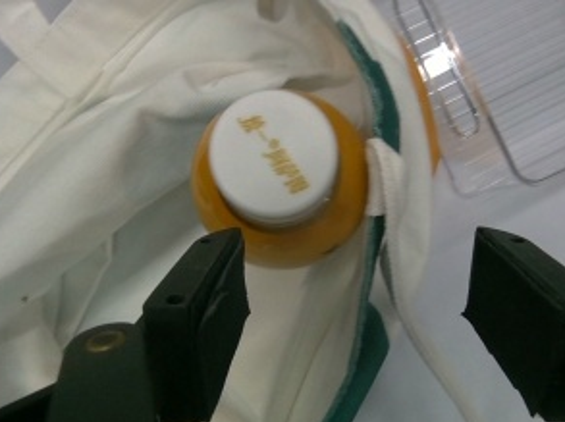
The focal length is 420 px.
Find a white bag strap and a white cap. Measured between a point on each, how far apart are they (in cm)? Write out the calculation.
White bag strap: pixel (66, 49), depth ≈ 20.3 cm
White cap: pixel (274, 147), depth ≈ 9.4 cm
Gap across the image ≈ 13.3 cm
Depth gap = 20.3 - 9.4 = 10.9 cm
Straight-line distance = √(gap across the image² + depth gap²) = √(13.3² + 10.9²) = 17.2 cm
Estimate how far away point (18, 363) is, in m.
0.21
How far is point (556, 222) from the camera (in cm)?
26.9
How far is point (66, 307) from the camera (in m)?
0.24
